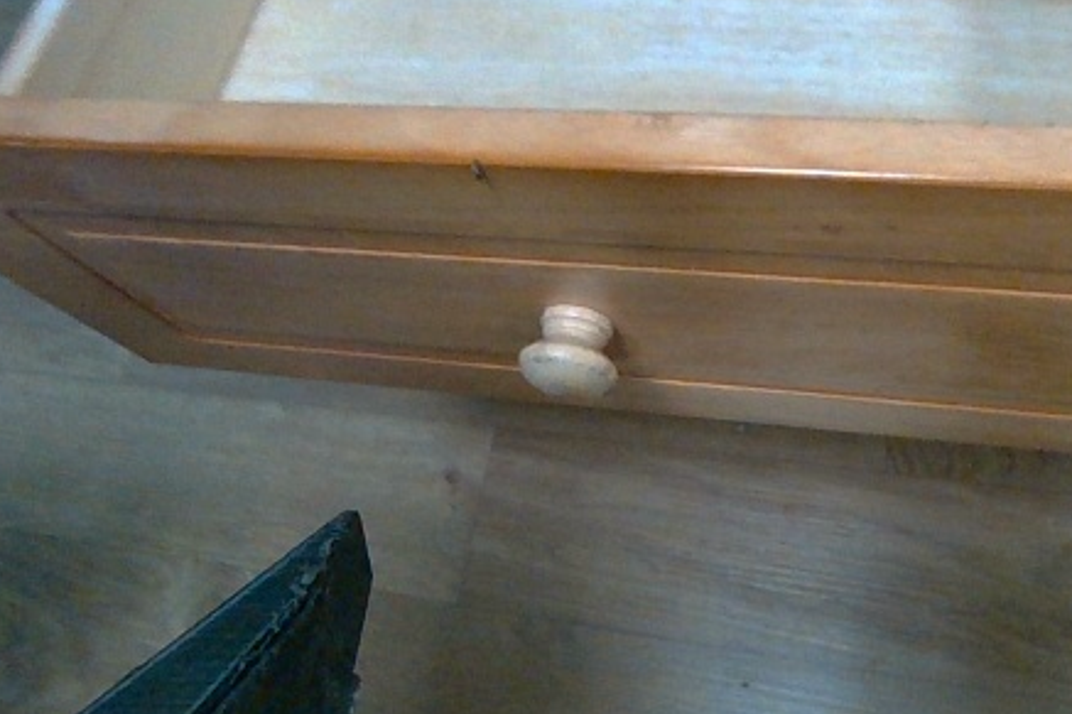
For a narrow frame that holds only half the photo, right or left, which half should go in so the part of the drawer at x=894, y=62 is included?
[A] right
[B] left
[A] right

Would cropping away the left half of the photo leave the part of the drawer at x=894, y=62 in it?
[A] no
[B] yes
[B] yes

